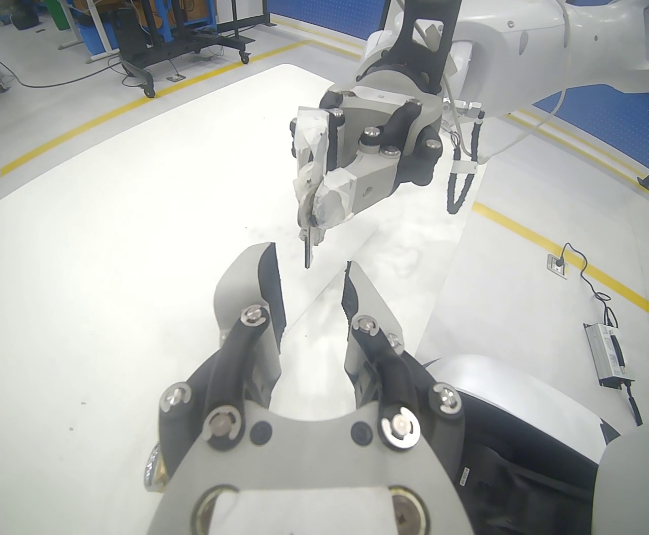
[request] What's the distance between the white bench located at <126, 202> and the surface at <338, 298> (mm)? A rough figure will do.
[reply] About 332 mm, straight-line.
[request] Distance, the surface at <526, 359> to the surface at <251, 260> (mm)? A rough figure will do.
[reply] Around 1303 mm, point to point.
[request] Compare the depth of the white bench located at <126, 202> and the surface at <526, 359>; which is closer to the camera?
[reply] Looks like the white bench located at <126, 202>.
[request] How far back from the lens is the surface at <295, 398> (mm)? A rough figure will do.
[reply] I'd say 247 mm.
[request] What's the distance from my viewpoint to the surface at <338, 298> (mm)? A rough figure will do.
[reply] About 310 mm.
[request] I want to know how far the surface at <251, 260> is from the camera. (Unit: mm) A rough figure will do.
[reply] 112 mm.
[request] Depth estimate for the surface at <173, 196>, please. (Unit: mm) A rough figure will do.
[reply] Roughly 354 mm from the viewpoint.
